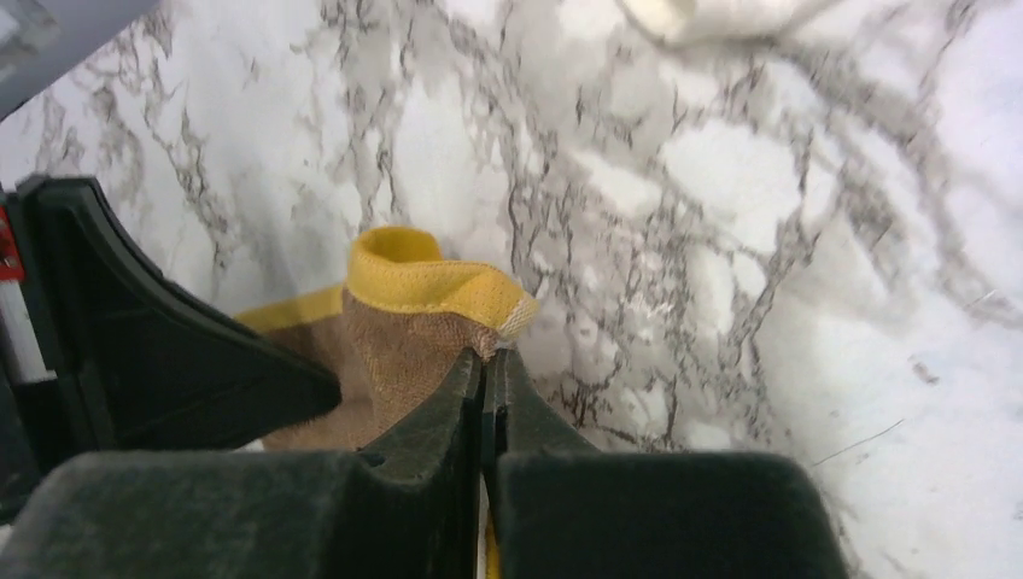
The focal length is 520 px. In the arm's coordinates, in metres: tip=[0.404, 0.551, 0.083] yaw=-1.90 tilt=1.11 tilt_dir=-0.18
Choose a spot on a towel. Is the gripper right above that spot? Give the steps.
Towel: pixel (715, 24)
Going straight down, the gripper lands at: (540, 371)
Error right in the image ≈ 0.073 m
Error up in the image ≈ 0.119 m
Image right, in the arm's axes = (cos(yaw), sin(yaw)) = (cos(-1.90), sin(-1.90)) = (-0.323, -0.946)
Image up, in the arm's axes = (-sin(yaw), cos(yaw)) = (0.946, -0.323)
Move = error right · image right + error up · image up = 0.073 · (-0.323, -0.946) + 0.119 · (0.946, -0.323) = (0.089, -0.107) m
Goal = tip + move = (0.404, 0.551) + (0.089, -0.107) = (0.493, 0.444) m
Distance to move = √(0.089² + (-0.107)²) = 0.139 m
Lined up (within 0.02 m)? 0.139 ≥ 0.02, so no
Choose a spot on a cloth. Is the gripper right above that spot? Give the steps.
Cloth: pixel (385, 326)
Going straight down, the gripper lands at: (540, 371)
Error right in the image ≈ -0.046 m
Error up in the image ≈ 0.015 m
Image right, in the arm's axes = (cos(yaw), sin(yaw)) = (cos(-1.90), sin(-1.90)) = (-0.323, -0.946)
Image up, in the arm's axes = (-sin(yaw), cos(yaw)) = (0.946, -0.323)
Move = error right · image right + error up · image up = -0.046 · (-0.323, -0.946) + 0.015 · (0.946, -0.323) = (0.029, 0.039) m
Goal = tip + move = (0.404, 0.551) + (0.029, 0.039) = (0.433, 0.590) m
Distance to move = √(0.029² + 0.039²) = 0.049 m
Lined up (within 0.02 m)? 0.049 ≥ 0.02, so no
